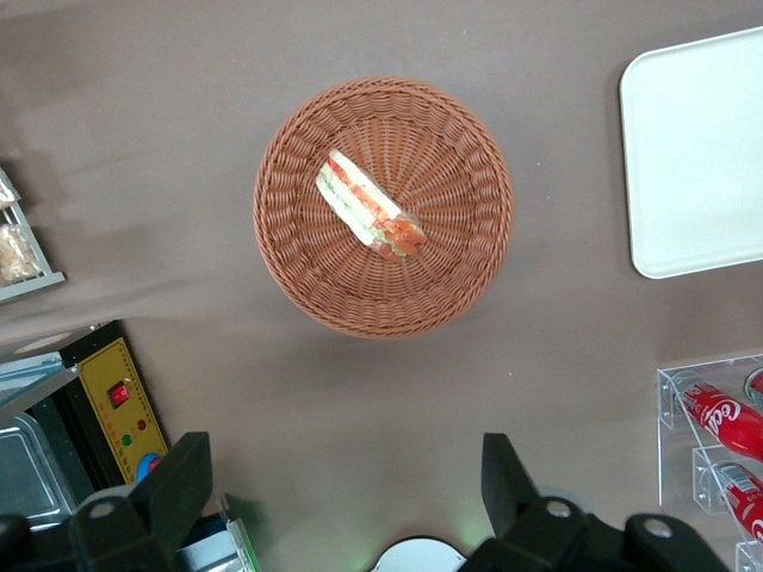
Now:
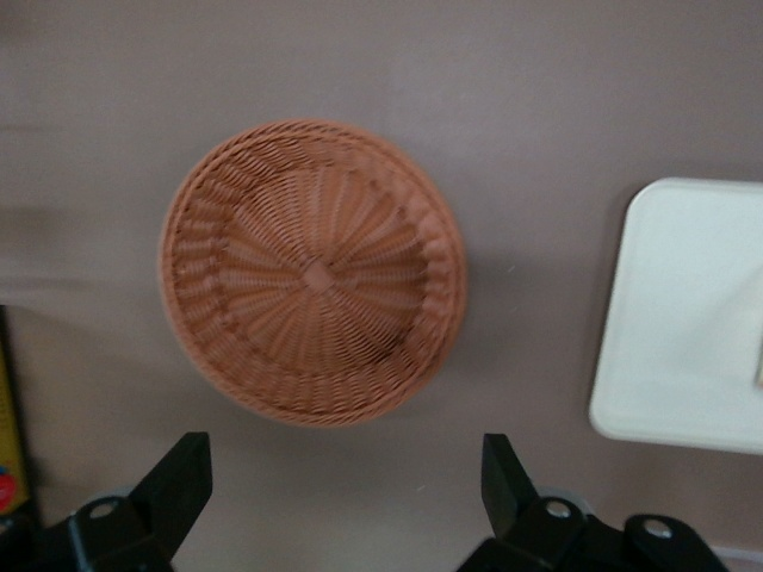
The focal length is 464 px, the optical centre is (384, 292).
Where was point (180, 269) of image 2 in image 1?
[273, 236]
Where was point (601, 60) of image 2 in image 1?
out of view
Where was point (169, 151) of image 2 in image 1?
[234, 145]
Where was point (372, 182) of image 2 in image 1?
[410, 122]
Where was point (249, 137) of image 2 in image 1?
[308, 108]
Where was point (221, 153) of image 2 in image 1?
[288, 127]
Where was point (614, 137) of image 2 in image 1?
[594, 30]
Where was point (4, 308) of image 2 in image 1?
[121, 321]
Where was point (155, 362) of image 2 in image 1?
[262, 331]
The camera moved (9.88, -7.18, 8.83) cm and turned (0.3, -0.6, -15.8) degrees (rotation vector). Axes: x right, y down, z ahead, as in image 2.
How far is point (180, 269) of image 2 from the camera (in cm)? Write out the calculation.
In image 1: (273, 236)
Lens distortion: small
Without the rotation = (273, 236) rotated by (-0.3, 0.6, 15.8) degrees = (297, 211)
Parallax in x = 297 - 180 = 117 px
Pixels from centre = 297 - 384 = -87 px
Depth = (focal length × move right - pixels from centre × move ahead) / parallax = (464 × 9.88 - (-87) × 8.83) / 117 = (4584.32 - (-768.21)) / 117 = 5352.53 / 117 = 45.7 cm
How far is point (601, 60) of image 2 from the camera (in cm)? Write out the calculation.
In image 1: out of view, so can't triangulate
Depth ≈ 41.1 cm
